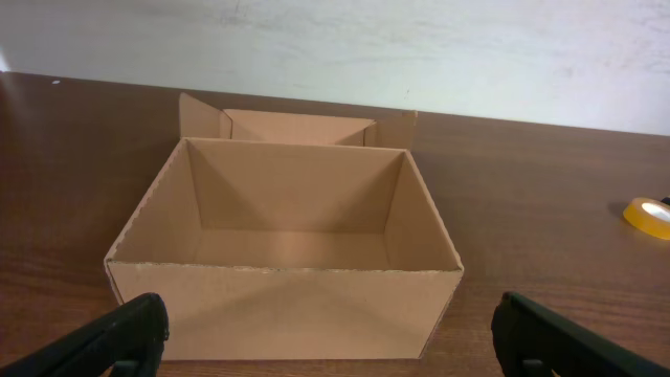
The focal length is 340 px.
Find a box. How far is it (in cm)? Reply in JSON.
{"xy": [285, 241], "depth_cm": 33.1}
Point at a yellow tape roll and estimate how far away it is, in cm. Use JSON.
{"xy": [647, 213], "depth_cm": 40.0}
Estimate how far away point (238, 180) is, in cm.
30.1
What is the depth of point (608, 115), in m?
0.62
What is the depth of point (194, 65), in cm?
58.0
